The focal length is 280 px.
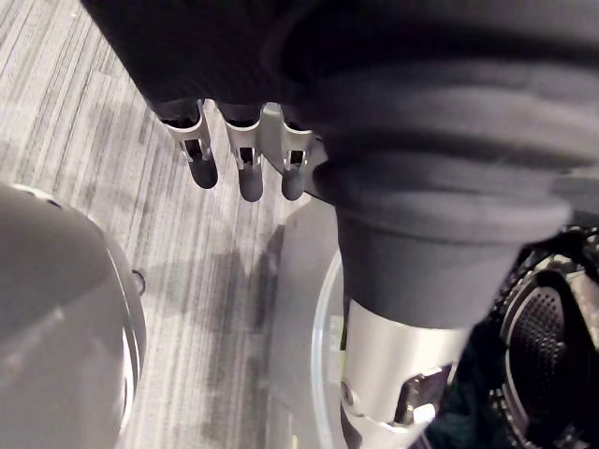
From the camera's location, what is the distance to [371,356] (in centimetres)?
8.0

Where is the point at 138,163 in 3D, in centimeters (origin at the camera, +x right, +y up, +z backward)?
(-32.5, 13.7, -55.0)

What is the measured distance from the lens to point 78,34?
1.818 ft

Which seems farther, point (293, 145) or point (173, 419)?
point (173, 419)

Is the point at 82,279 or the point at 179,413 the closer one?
the point at 82,279

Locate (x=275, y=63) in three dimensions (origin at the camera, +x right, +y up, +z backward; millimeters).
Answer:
(-7, 38, -62)

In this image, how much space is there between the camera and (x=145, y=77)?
0.084 m

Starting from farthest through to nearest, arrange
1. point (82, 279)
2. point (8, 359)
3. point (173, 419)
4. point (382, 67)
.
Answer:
point (173, 419)
point (82, 279)
point (8, 359)
point (382, 67)

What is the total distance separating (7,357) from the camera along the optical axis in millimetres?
112

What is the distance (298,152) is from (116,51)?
3.66 inches

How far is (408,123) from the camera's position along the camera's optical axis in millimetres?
50

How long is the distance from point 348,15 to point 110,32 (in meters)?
0.062

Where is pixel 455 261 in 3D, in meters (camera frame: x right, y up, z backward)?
(0.033, -0.006, -0.062)

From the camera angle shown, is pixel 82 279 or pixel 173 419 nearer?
pixel 82 279

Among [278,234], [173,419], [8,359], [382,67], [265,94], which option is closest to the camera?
[382,67]

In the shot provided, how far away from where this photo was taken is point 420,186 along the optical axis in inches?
2.21

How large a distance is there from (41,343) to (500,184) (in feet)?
0.592

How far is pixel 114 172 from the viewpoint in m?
0.530

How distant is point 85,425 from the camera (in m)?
0.136

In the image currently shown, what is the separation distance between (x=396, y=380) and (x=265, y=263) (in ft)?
1.801

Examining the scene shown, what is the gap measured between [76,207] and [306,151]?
0.523 metres

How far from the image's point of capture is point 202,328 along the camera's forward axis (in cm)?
53.5

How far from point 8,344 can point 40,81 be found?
2.056 feet
